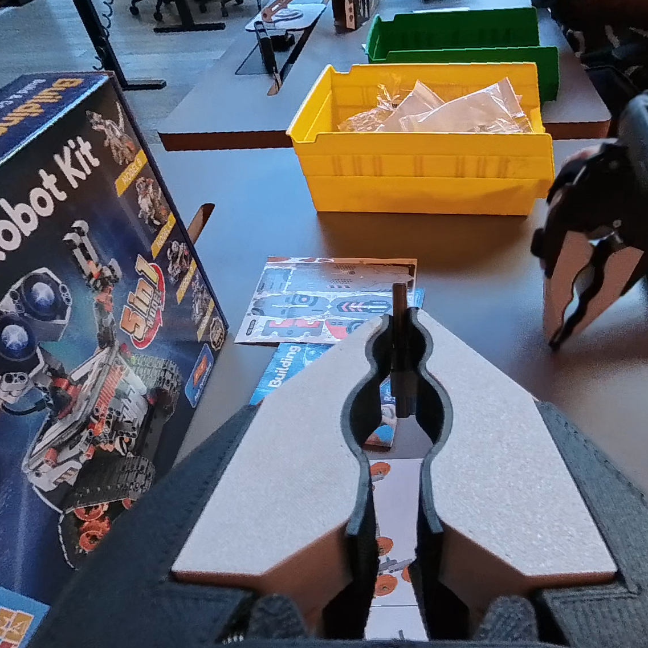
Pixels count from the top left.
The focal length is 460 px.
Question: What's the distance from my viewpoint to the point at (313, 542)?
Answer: The depth is 67 mm.

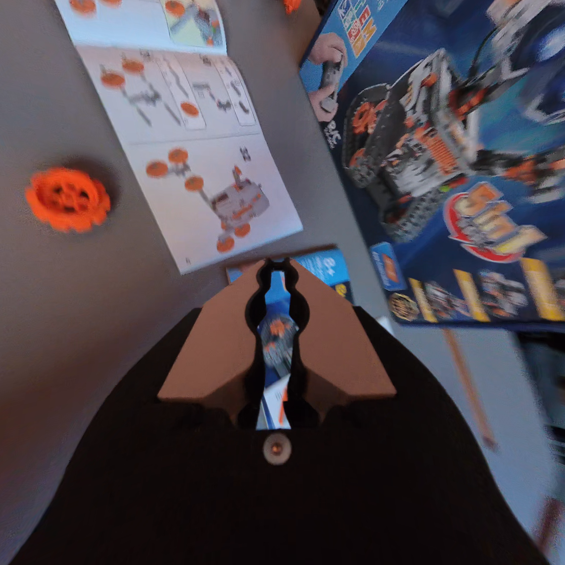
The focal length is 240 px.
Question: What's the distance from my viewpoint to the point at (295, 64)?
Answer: The depth is 275 mm.

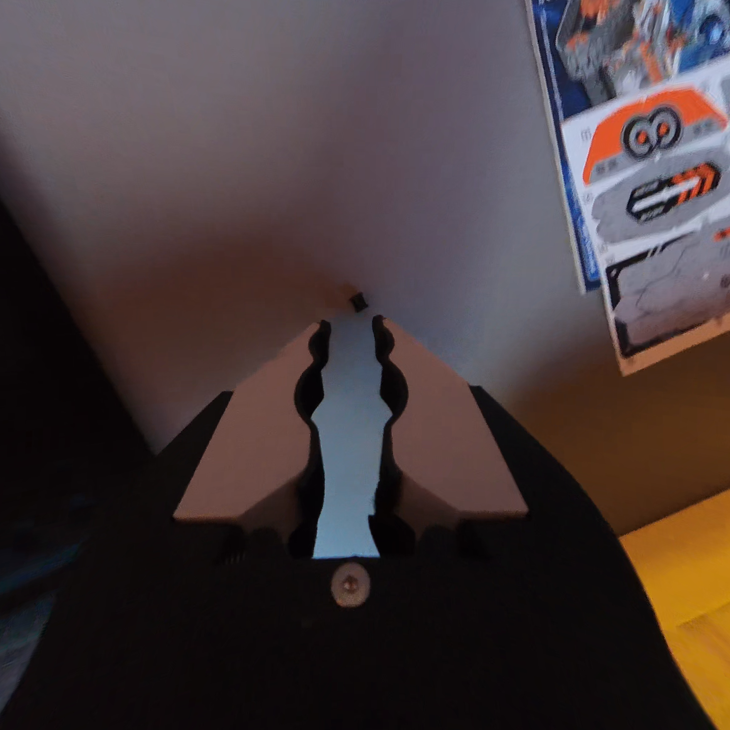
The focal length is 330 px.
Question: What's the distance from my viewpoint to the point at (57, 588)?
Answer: The depth is 141 mm.

